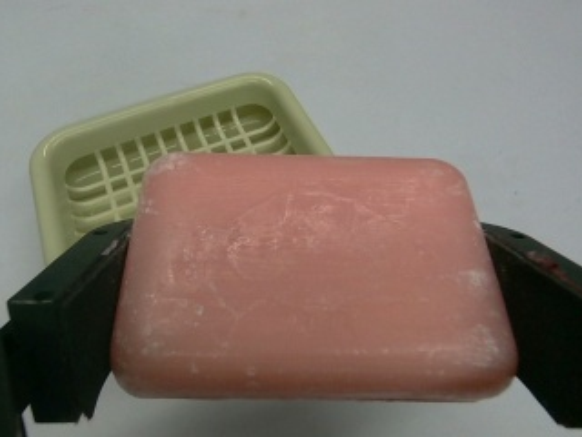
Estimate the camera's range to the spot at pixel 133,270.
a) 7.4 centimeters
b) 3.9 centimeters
a)
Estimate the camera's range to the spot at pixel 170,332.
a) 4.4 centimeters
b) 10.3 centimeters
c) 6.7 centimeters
c)
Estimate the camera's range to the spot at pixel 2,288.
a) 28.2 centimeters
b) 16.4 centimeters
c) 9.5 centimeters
b)
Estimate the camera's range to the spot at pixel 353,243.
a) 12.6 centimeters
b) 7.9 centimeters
b)
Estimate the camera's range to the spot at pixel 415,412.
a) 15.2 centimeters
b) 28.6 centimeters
a)
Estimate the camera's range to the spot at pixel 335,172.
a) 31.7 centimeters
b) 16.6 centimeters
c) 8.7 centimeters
c)
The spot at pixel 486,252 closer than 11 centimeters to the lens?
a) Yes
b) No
a)
